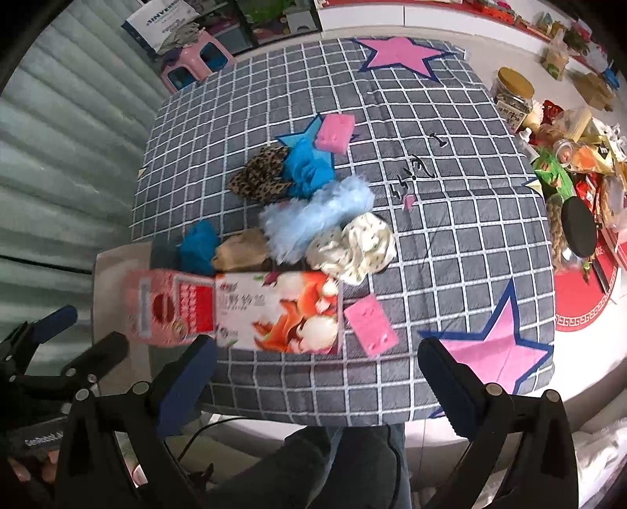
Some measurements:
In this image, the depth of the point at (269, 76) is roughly thirty-nine centimetres.
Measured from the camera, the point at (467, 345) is twenty-six centimetres away.
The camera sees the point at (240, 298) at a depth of twenty-seven centimetres.
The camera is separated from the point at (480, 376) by twenty-five centimetres.
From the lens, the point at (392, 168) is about thirty-one centimetres away.
